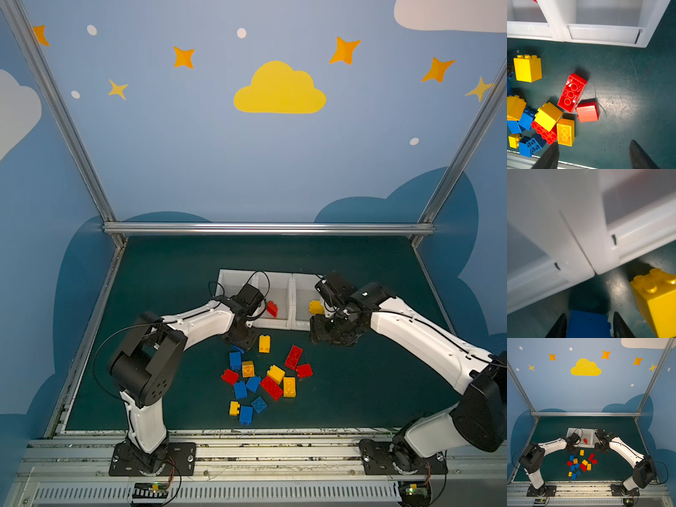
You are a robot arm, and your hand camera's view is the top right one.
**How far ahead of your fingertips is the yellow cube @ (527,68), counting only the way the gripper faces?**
around 125 mm

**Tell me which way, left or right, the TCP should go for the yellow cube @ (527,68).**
left

